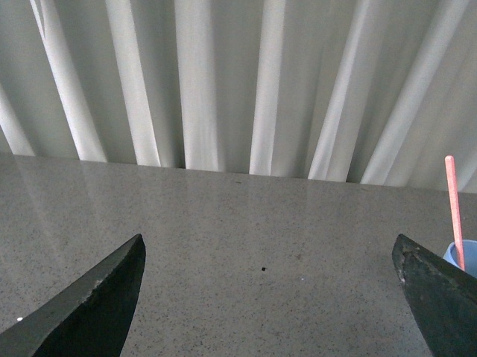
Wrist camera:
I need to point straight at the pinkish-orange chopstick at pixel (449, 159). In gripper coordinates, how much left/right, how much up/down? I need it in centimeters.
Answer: right: 20.4 centimeters and down: 5.8 centimeters
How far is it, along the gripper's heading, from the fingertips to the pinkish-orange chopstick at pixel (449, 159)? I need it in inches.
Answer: 7.5 inches
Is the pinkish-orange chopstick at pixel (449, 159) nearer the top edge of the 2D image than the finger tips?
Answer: yes
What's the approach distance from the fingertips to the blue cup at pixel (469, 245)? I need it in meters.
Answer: 0.200 meters
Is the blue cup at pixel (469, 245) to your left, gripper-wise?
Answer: no
